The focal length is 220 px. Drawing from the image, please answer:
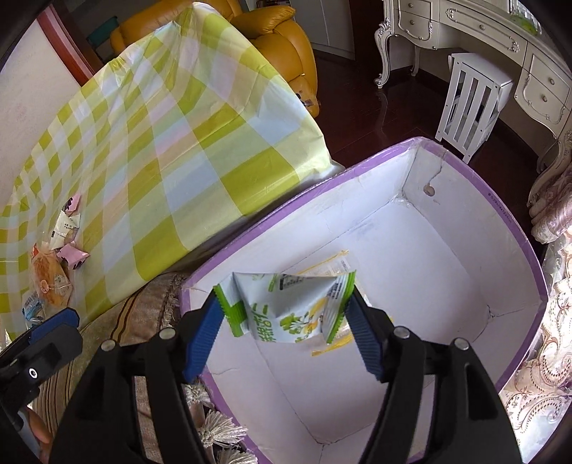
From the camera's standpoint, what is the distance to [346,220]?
0.265m

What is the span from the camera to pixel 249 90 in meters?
0.204

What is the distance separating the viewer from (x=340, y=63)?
1377mm

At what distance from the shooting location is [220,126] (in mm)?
226

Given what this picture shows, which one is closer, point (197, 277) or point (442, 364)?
point (442, 364)

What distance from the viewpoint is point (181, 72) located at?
0.877 ft

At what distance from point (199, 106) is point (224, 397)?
13.57 inches

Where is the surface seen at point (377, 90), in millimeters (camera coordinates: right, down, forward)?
(606, -955, 1127)

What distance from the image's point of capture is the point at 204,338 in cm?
7.9

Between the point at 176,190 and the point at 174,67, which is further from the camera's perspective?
the point at 174,67

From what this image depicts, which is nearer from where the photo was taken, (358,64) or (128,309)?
(128,309)

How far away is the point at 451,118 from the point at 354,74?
894 millimetres

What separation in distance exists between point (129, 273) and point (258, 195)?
0.147 metres

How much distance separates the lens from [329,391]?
0.685 ft

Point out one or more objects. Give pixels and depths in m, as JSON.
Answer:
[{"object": "box", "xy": [464, 171], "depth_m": 0.168}, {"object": "green-and-white packet", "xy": [286, 303], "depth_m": 0.098}]

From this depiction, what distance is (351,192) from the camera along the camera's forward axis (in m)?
0.220

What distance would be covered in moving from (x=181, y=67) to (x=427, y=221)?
46.3cm

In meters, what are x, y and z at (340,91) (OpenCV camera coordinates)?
(0.360, -0.929, 1.173)
